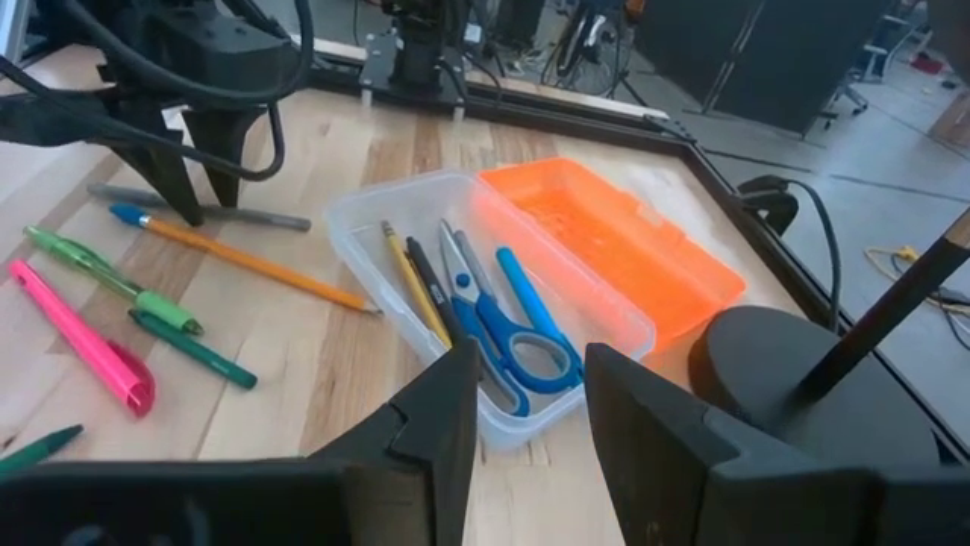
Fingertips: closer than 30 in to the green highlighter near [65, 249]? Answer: yes
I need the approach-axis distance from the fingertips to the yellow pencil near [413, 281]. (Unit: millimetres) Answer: Around 215 mm forward.
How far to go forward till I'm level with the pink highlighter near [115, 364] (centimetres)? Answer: About 11.5 cm.
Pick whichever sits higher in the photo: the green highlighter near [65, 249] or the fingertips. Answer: In the photo, the green highlighter near [65, 249] appears higher than the fingertips.
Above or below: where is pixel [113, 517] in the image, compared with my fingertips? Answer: In the image, pixel [113, 517] is below the fingertips.
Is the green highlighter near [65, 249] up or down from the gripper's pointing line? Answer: It's down.
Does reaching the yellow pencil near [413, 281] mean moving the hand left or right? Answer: Left, that's it.
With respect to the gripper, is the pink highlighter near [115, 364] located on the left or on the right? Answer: Hmm, left.
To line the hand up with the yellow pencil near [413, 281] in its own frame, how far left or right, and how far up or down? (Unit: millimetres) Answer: Move the gripper 61 mm left and 65 mm down.
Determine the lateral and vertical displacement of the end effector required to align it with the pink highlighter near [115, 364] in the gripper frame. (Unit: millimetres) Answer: Move 194 mm left and 70 mm down.
